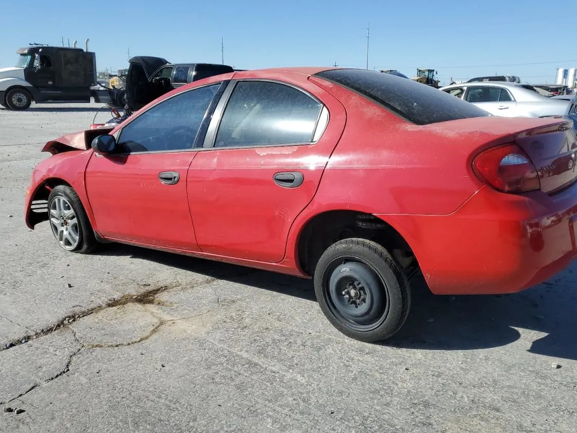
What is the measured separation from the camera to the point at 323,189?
3015 millimetres

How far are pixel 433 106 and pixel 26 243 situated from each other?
409 centimetres

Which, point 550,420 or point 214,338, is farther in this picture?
point 214,338

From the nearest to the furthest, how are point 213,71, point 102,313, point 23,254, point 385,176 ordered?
1. point 385,176
2. point 102,313
3. point 23,254
4. point 213,71

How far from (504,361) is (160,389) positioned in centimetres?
182

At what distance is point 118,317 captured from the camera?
3519mm

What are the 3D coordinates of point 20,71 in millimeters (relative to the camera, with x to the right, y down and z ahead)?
(-11758, -6355, 23333)

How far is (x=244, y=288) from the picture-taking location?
399 centimetres

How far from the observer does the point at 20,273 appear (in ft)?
14.3

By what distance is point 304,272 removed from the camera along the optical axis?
3384mm

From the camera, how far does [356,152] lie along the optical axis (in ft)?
9.66

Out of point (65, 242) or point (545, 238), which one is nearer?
point (545, 238)

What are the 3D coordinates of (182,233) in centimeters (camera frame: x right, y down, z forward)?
(-77, 12, 383)

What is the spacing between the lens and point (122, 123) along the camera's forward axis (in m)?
4.30

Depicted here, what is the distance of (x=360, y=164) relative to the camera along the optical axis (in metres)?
2.90

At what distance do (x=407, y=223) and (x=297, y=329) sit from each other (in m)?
1.02

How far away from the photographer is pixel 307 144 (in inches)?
125

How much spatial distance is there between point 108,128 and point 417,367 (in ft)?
13.6

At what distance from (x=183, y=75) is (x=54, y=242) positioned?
36.5ft

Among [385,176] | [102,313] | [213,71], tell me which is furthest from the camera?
[213,71]

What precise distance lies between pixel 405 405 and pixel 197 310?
1639mm

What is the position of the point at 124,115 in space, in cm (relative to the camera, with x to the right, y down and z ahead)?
(-281, -174, 909)

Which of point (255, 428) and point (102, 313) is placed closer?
point (255, 428)
